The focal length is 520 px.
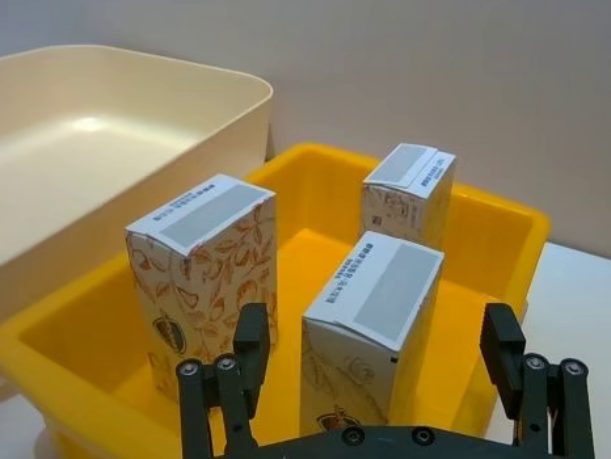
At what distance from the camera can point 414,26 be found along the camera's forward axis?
1.245 feet

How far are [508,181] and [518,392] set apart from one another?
29.4 centimetres

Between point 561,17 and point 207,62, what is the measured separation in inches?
12.06

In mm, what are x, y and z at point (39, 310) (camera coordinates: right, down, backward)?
(-108, 33, -218)

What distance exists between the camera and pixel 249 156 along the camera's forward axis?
428 mm

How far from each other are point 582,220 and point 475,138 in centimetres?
10.7

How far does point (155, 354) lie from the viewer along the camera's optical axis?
249 millimetres

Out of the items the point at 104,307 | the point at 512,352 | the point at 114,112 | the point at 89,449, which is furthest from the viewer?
the point at 114,112

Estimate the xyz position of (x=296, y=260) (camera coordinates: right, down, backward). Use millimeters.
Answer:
(-6, 22, -367)

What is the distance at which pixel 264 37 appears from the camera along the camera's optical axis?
44.5 centimetres

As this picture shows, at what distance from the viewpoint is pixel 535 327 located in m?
0.322

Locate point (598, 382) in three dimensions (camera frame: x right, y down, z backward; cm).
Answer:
(16.9, 8.8, -28.5)

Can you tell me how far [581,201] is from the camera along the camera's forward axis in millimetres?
383

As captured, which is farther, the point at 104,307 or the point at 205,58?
the point at 205,58

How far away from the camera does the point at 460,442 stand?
0.386 ft

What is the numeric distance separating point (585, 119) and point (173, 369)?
0.318 metres

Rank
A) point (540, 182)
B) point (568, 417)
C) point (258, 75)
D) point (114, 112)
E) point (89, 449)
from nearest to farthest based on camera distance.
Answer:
point (568, 417) < point (89, 449) < point (540, 182) < point (258, 75) < point (114, 112)

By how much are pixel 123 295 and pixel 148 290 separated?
0.031 metres

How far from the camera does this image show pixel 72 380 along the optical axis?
0.189 meters

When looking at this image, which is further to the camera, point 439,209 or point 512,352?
point 439,209

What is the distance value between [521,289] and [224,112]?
33.4 centimetres

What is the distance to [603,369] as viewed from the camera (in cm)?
29.3

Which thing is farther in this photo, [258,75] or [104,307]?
[258,75]
